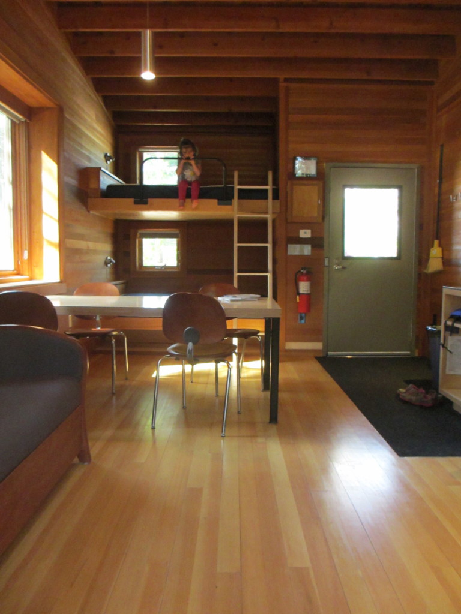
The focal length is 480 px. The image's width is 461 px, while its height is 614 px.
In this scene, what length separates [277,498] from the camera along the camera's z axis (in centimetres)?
202

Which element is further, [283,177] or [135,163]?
[135,163]

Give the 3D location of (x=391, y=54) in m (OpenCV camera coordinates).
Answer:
(1.55, -2.43, 4.57)

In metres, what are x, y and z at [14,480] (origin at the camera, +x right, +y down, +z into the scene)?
(-0.71, 0.57, 1.56)

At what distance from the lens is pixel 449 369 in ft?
11.1

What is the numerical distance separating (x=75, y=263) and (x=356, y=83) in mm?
3532

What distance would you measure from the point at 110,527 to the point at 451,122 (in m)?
4.67

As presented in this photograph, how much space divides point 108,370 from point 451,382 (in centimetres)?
286

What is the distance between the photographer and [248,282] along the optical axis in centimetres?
677

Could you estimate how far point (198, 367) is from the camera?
14.8 feet

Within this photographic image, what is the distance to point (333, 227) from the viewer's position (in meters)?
5.14

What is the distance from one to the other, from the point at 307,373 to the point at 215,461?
6.95 ft

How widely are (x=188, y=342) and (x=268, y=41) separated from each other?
11.2 feet

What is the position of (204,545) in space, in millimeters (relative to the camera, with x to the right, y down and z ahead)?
(-92, 845, 1685)

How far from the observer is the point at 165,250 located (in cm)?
682

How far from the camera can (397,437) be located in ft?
9.08

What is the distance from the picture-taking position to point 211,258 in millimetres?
6805

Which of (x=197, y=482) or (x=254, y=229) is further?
(x=254, y=229)

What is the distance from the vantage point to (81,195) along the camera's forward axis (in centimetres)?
486

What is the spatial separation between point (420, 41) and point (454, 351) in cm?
311

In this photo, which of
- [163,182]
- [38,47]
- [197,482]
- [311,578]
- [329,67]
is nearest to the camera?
[311,578]

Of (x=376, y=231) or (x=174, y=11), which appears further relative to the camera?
(x=376, y=231)

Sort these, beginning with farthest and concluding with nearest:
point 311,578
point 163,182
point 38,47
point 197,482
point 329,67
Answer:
point 163,182 → point 329,67 → point 38,47 → point 197,482 → point 311,578
